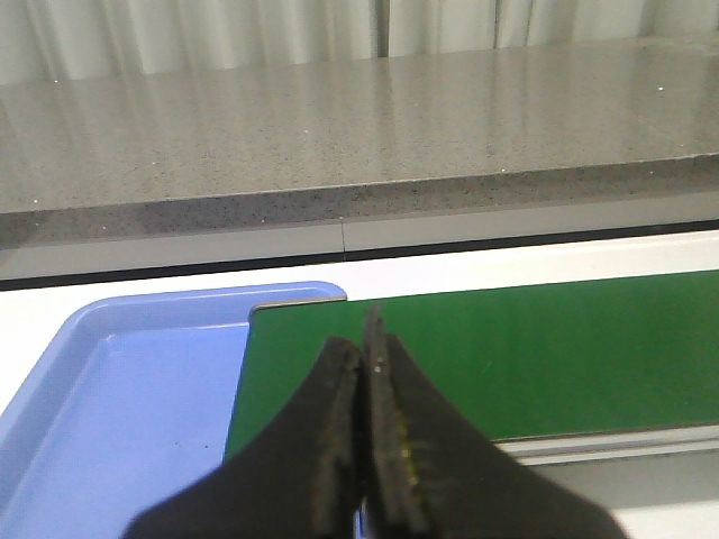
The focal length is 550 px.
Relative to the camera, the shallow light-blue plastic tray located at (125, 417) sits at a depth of 44.0 cm.
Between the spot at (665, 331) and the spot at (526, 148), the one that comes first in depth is the spot at (665, 331).
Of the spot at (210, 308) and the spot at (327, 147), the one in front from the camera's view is the spot at (210, 308).
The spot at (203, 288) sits 59.5 cm from the camera.
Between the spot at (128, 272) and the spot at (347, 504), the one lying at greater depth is the spot at (128, 272).
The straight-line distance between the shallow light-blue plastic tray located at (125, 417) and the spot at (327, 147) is 38.3 cm.
